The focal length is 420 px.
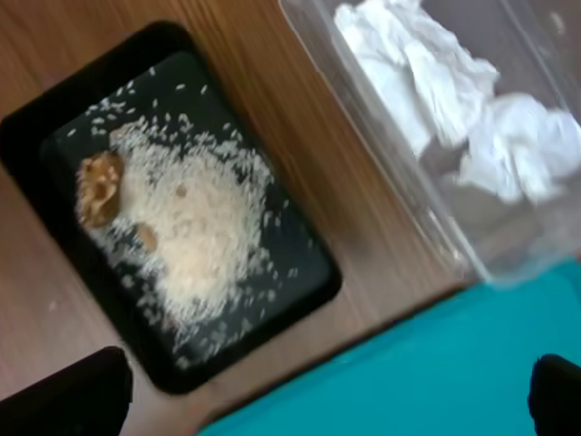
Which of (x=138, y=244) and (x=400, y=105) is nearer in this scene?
(x=400, y=105)

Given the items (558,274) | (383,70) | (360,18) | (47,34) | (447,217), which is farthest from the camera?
(47,34)

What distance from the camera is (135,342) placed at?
381 mm

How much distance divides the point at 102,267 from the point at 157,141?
0.12 metres

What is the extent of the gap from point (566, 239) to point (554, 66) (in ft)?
0.53

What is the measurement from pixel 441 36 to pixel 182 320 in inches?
13.16

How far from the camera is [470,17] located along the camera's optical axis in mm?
374

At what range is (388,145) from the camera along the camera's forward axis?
36.8 centimetres

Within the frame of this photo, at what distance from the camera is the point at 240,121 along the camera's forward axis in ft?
1.27

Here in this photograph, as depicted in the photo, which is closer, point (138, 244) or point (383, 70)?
point (383, 70)

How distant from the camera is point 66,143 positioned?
400 millimetres

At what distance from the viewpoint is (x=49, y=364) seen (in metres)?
0.41

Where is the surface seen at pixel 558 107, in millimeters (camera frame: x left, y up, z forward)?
(-249, 103, 365)

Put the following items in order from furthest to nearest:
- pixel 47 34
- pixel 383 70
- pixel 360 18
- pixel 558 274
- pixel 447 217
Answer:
pixel 47 34, pixel 558 274, pixel 383 70, pixel 360 18, pixel 447 217

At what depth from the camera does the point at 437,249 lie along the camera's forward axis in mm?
376

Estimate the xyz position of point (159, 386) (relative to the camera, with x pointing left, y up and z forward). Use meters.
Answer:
(0.117, -0.151, 0.386)

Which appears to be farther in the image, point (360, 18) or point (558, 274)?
point (558, 274)

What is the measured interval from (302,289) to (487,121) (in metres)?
0.22

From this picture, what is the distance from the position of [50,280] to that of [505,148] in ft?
1.39

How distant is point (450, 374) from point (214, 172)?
0.29 meters

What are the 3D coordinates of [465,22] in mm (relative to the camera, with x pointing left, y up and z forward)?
(-163, 181, 374)

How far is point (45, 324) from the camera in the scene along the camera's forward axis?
1.331 feet

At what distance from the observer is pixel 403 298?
380mm
